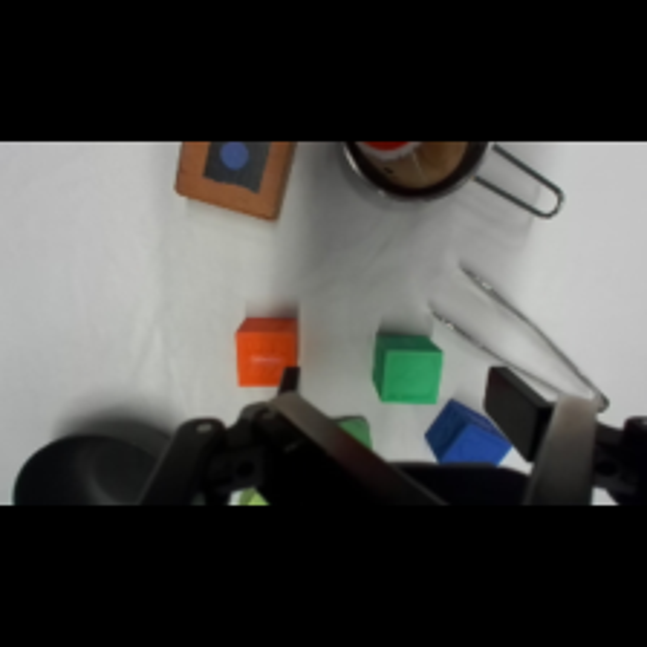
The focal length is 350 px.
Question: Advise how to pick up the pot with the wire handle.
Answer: Grip the handle and keep it level.

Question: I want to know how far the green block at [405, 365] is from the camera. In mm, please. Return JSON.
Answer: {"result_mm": 337}

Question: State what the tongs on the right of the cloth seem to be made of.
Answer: They seem to be made of shiny metal.

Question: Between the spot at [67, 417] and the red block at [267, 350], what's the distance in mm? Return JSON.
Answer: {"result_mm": 262}

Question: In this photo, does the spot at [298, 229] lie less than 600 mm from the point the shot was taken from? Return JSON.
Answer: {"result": true}

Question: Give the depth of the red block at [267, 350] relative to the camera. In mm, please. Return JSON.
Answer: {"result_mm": 331}

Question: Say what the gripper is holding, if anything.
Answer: The gripper doesn't appear to be holding anything between its fingers.

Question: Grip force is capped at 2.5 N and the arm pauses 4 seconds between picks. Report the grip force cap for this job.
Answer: The grip force is capped at 2.5 N.

